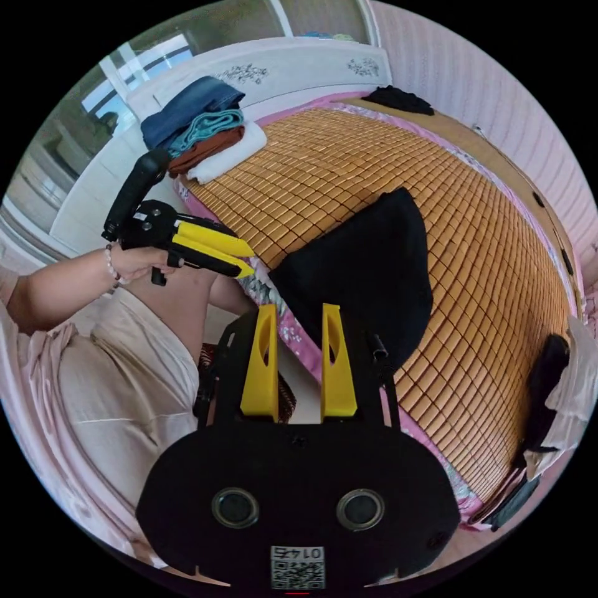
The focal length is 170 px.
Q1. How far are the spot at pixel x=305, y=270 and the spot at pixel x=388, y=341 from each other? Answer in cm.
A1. ~15.8 cm

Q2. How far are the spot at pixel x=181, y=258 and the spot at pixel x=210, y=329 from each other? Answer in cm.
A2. ~84.9 cm

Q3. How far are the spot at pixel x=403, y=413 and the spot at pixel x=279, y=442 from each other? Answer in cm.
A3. ~23.6 cm

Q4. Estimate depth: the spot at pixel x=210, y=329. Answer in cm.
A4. ~89.7 cm

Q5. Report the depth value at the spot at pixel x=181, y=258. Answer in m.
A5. ~0.156 m

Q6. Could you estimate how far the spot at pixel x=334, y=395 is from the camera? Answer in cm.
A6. ~6.2 cm

